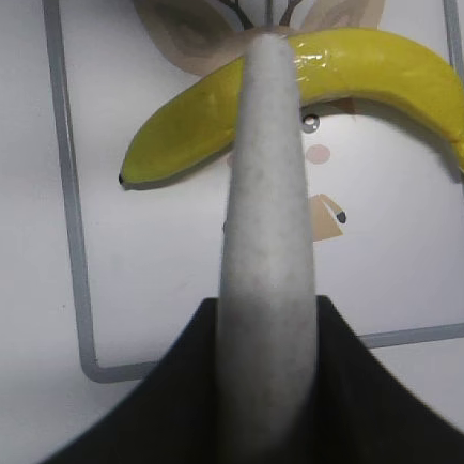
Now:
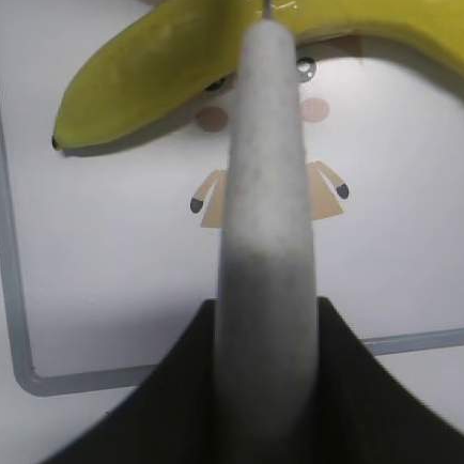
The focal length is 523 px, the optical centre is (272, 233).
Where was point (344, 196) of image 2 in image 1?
[343, 221]
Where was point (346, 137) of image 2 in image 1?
[344, 175]
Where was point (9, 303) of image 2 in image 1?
[77, 306]
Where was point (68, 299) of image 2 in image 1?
[125, 303]
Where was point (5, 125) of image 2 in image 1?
[79, 166]
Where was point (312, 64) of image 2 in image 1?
[316, 119]
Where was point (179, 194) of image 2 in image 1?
[213, 219]
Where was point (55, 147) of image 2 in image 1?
[120, 182]
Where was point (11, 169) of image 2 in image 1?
[82, 200]
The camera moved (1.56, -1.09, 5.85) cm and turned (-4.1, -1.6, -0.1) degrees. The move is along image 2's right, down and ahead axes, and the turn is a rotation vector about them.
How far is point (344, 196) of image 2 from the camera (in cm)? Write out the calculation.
In image 1: (343, 221)
Lens distortion: small
Without the rotation = (343, 221) rotated by (4.1, 1.6, 0.1) degrees = (358, 183)
Shift in x = 358 - 344 = 14 px
Pixels from centre = 358 - 272 = 86 px
Depth = (focal length * move right - pixels from centre * move ahead) / shift = (523 * 1.56 - 86 * 5.85) / 14 = (815.88 - 503.1) / 14 = 312.78 / 14 = 22.3 cm
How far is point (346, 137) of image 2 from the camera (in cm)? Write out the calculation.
In image 1: (344, 175)
Lens distortion: small
Without the rotation = (344, 175) rotated by (4.1, 1.6, 0.1) degrees = (360, 137)
Shift in x = 360 - 346 = 14 px
Pixels from centre = 360 - 272 = 88 px
Depth = (focal length * move right - pixels from centre * move ahead) / shift = (523 * 1.56 - 88 * 5.85) / 14 = (815.88 - 514.8) / 14 = 301.08 / 14 = 21.5 cm
